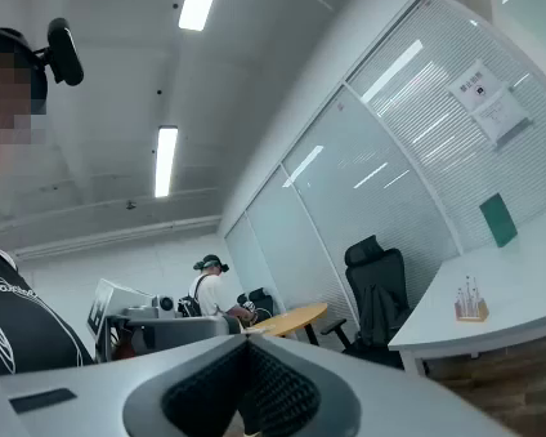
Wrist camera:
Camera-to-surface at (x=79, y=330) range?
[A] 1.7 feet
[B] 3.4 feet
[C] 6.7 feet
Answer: C
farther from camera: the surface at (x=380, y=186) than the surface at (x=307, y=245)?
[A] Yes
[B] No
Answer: B
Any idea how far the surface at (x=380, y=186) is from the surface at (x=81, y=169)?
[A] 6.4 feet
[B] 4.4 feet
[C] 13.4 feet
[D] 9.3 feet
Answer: C
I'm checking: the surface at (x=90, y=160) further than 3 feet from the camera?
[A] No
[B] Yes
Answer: B
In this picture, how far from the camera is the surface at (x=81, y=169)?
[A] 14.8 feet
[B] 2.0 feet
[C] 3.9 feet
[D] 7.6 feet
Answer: D
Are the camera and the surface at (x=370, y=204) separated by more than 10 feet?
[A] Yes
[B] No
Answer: B
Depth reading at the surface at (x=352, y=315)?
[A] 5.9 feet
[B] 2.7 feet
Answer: A
